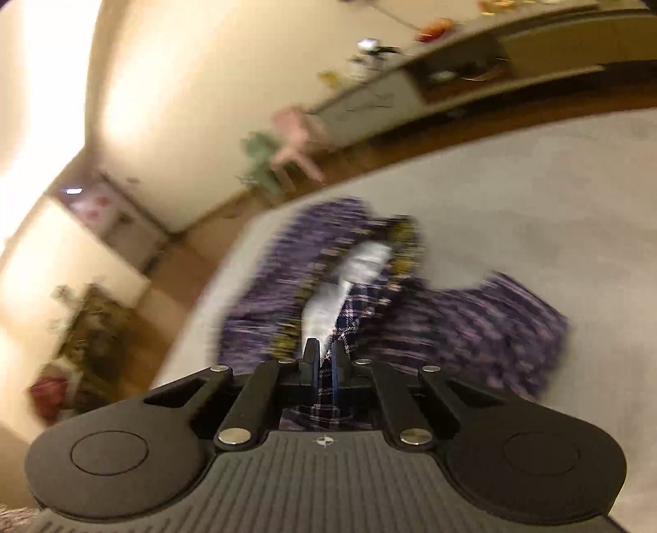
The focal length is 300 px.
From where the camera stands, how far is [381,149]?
1.732m

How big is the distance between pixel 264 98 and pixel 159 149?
173.0cm

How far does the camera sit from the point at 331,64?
5.224 ft

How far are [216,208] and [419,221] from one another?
11.193ft

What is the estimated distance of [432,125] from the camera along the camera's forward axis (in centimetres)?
150.5

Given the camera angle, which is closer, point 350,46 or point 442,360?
point 442,360

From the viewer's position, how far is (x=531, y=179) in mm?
331

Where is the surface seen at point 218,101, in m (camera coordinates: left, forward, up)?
(0.844, 2.139, 1.425)

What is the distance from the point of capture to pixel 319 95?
183.2 cm

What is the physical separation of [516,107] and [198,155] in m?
2.833

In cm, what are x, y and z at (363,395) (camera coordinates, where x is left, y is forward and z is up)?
(-1.2, 8.6, -3.6)

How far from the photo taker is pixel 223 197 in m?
3.322

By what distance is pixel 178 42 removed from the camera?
5.552ft

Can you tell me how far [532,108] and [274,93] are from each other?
168.5cm

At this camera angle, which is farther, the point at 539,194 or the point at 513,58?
the point at 513,58

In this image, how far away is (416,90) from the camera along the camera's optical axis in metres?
1.244

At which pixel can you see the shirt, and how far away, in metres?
(472,328), 0.276 metres

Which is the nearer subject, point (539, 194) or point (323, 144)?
point (539, 194)
